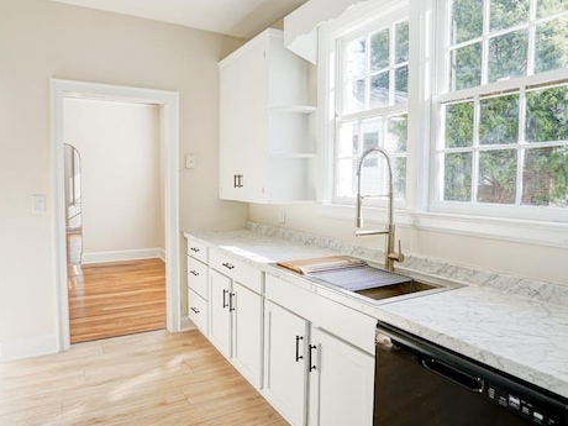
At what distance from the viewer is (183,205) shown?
3.50m

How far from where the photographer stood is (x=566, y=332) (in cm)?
126

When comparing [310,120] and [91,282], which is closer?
[310,120]

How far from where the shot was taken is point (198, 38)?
344 centimetres

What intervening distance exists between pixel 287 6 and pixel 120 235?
4735 mm

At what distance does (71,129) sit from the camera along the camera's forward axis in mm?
5966

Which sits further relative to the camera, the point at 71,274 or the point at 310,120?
the point at 71,274

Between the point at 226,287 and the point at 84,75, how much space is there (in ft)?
6.40

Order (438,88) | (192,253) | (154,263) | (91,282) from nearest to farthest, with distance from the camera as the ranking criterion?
(438,88), (192,253), (91,282), (154,263)

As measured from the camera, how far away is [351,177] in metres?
2.67

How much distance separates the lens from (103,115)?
20.3 ft

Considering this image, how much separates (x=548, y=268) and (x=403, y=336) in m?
0.66

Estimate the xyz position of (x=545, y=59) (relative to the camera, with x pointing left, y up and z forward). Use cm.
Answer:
(-104, 61, 163)

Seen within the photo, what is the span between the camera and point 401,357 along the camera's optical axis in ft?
4.56

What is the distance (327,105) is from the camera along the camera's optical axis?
2.74 m

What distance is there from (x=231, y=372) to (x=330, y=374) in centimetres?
126

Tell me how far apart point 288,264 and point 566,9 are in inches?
62.9

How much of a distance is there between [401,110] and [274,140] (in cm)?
92

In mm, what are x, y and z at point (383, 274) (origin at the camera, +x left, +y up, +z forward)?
(-488, -302, 2012)

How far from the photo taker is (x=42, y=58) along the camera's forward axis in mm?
2888

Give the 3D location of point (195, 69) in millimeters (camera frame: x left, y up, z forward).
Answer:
(767, 1244, 3457)

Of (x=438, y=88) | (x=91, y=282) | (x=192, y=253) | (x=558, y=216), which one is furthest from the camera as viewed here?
(x=91, y=282)

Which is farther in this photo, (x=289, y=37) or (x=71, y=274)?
(x=71, y=274)
